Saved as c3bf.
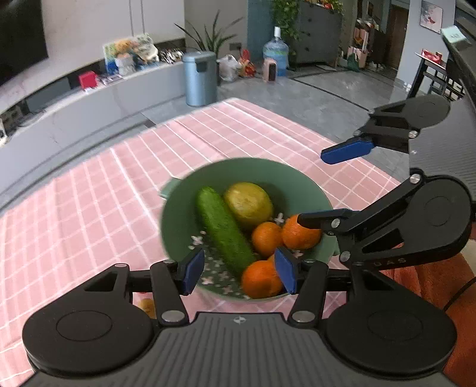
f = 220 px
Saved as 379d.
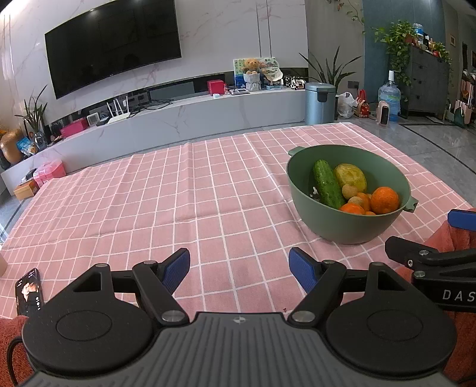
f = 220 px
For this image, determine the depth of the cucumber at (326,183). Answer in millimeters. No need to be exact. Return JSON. {"estimate_mm": 327}
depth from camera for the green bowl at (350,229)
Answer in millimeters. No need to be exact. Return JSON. {"estimate_mm": 245}
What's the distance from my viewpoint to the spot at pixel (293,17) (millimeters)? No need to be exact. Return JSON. {"estimate_mm": 1487}
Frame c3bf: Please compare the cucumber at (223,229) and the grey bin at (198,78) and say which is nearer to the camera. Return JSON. {"estimate": "cucumber"}
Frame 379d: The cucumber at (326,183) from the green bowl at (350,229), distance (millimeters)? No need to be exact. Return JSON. {"estimate_mm": 102}
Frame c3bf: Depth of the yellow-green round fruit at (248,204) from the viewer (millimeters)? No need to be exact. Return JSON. {"estimate_mm": 278}
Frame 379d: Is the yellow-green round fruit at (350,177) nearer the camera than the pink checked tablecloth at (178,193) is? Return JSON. {"estimate": true}
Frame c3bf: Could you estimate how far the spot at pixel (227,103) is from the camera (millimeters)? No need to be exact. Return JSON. {"estimate_mm": 606}
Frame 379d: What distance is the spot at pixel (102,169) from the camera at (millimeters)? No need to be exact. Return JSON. {"estimate_mm": 579}
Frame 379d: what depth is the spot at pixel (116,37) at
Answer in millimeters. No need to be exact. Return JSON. {"estimate_mm": 1229}
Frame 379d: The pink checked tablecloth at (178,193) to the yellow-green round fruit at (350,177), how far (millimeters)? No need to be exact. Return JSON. {"estimate_mm": 321}
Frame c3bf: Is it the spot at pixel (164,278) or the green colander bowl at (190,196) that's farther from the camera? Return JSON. {"estimate": "green colander bowl at (190,196)"}
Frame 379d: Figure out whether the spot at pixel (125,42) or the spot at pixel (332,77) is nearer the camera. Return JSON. {"estimate": "spot at pixel (125,42)"}
